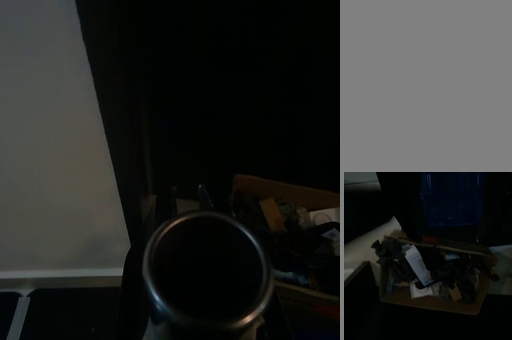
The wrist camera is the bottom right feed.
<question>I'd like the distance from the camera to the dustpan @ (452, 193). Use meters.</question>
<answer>0.592m</answer>
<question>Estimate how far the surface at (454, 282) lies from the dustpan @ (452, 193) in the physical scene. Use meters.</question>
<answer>0.342m</answer>
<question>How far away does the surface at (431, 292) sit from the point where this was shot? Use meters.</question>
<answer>0.608m</answer>
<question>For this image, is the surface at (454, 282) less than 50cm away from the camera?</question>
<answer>no</answer>
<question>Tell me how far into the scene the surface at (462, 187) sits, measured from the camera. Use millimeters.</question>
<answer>583mm</answer>
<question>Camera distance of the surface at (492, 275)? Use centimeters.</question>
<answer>53.4cm</answer>
